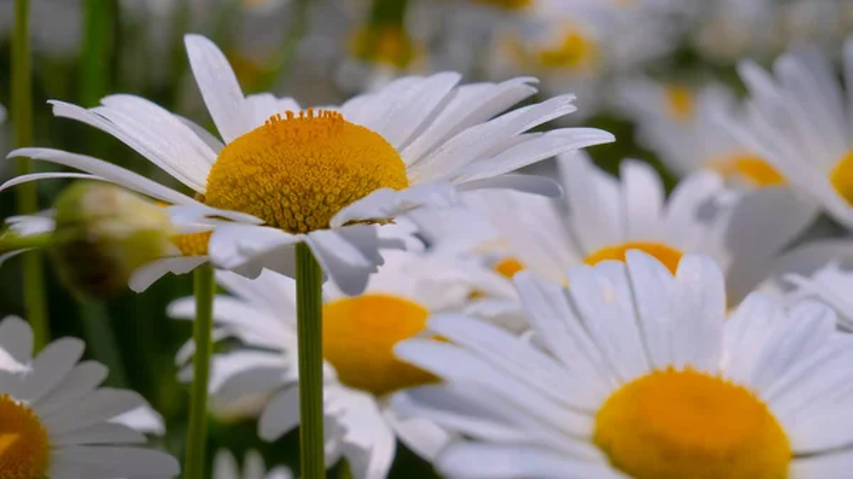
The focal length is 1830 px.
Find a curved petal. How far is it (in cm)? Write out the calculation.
Location: (216, 85)
Opposite edges: (195, 34), (238, 135)
Size in pixels = √((238 − 195)² + (135 − 34)²) = 110 px
Actual size ≈ 1.1 cm
Depth = focal length × actual size / size in pixels = 1830 × 1.1 / 110 = 18.3 cm
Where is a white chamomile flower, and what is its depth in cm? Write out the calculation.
Location: (647, 222)
Opposite edges: (468, 199), (835, 253)
Size in pixels = √((835 − 468)² + (253 − 199)²) = 371 px
Actual size ≈ 4.6 cm
Depth = focal length × actual size / size in pixels = 1830 × 4.6 / 371 = 22.7 cm
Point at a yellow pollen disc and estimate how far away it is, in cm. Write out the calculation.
Location: (303, 169)
Opposite edges: (208, 184), (401, 158)
Size in pixels = √((401 − 208)² + (184 − 158)²) = 195 px
Actual size ≈ 1.8 cm
Depth = focal length × actual size / size in pixels = 1830 × 1.8 / 195 = 16.9 cm
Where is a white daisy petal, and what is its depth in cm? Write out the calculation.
Location: (105, 172)
Opposite edges: (10, 152), (196, 202)
Size in pixels = √((196 − 10)² + (202 − 152)²) = 193 px
Actual size ≈ 1.7 cm
Depth = focal length × actual size / size in pixels = 1830 × 1.7 / 193 = 16.1 cm
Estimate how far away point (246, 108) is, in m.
0.19
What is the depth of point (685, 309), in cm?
16.9
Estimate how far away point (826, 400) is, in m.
0.16
